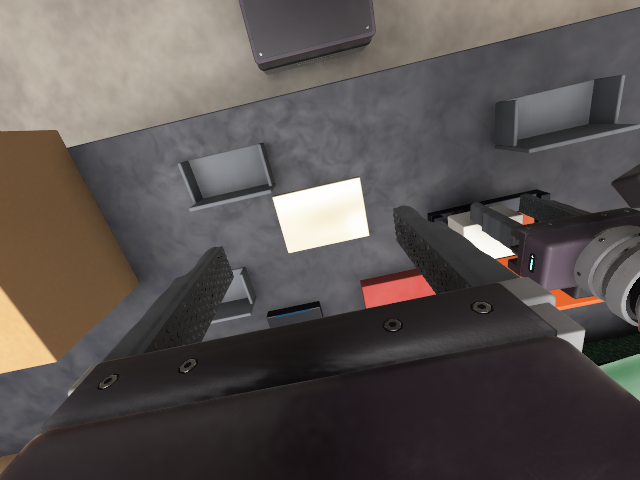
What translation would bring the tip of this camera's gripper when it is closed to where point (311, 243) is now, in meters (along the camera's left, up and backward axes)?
(0.008, -0.003, -0.289)

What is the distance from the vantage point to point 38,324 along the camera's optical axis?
32.6 cm

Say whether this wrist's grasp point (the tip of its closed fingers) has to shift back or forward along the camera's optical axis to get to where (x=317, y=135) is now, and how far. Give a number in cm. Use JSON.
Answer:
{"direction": "forward", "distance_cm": 23.5}

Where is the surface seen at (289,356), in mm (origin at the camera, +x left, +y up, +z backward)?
(7, -27, -65)

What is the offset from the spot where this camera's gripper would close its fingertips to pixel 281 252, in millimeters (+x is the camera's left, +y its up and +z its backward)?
(60, -19, -304)

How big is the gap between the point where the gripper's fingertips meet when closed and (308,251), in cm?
30.6

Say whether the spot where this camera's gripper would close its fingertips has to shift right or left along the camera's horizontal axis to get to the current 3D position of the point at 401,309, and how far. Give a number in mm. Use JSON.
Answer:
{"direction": "right", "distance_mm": 27}

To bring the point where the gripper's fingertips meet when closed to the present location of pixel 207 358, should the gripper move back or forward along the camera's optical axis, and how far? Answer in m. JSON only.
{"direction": "back", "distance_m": 0.115}

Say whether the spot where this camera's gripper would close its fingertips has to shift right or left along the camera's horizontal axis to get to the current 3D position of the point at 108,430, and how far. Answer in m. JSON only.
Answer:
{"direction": "left", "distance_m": 0.035}

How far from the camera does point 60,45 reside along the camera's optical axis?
1067 millimetres

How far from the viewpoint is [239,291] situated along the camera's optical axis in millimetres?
509

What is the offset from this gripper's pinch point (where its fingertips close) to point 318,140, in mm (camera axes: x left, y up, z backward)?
(-4, 150, -237)

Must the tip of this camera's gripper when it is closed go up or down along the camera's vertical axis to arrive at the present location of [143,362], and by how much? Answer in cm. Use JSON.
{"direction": "down", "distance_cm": 3.0}

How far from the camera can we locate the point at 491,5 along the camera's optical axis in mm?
1067

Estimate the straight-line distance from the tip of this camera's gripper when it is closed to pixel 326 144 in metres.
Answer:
0.28

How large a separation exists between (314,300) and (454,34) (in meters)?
1.19

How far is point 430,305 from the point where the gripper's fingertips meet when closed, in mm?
121

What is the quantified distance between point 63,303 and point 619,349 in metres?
0.95

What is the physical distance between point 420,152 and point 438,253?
36.4 centimetres

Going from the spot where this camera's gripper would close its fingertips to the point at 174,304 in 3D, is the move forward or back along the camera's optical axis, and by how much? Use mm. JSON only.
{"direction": "back", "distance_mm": 61}
